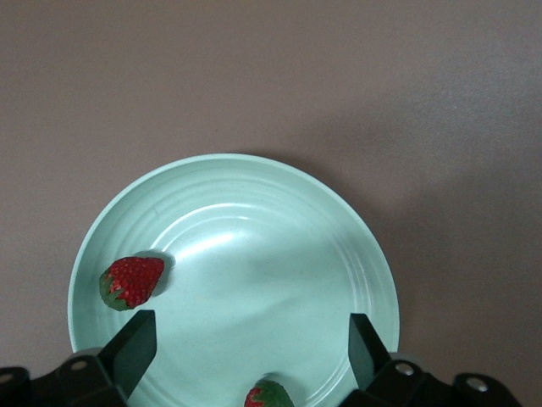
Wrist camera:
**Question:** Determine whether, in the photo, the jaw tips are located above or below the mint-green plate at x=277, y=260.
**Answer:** below

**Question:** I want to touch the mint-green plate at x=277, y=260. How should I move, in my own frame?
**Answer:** right: 1.3 cm, then up: 2.4 cm, then forward: 4.8 cm

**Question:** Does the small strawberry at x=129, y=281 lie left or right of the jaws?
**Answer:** left

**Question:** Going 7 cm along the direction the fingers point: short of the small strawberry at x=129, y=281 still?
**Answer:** nope

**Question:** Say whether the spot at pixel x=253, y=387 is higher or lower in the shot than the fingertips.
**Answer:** lower

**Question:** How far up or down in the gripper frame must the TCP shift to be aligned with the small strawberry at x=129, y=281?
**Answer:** up: 1.5 cm

